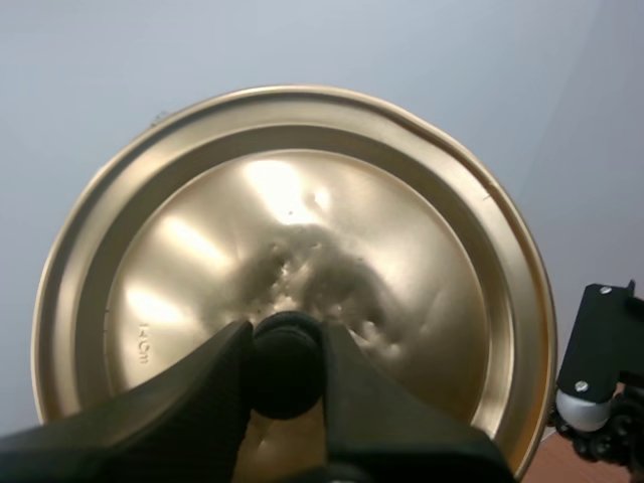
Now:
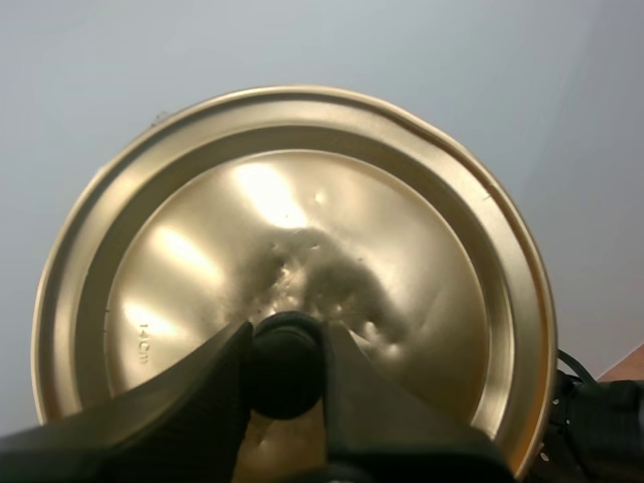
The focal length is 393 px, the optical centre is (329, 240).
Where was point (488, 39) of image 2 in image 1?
[472, 91]
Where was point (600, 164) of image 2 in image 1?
[573, 210]
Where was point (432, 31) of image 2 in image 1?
[420, 80]
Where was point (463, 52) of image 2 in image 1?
[448, 101]
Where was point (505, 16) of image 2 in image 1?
[488, 71]
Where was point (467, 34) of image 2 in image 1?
[453, 85]
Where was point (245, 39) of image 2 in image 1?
[246, 78]
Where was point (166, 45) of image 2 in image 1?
[172, 79]
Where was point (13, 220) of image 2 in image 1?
[7, 235]
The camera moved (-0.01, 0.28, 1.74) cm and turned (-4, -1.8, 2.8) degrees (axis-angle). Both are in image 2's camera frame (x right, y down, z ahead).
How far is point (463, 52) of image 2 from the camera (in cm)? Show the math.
In image 1: (448, 101)
Lens distortion: small
Without the rotation = (448, 101) rotated by (4, 1.8, -2.8) degrees = (457, 61)
Shift in y = 61 - 52 = 9 px, too small to triangulate
Depth by eye: about 42.3 cm
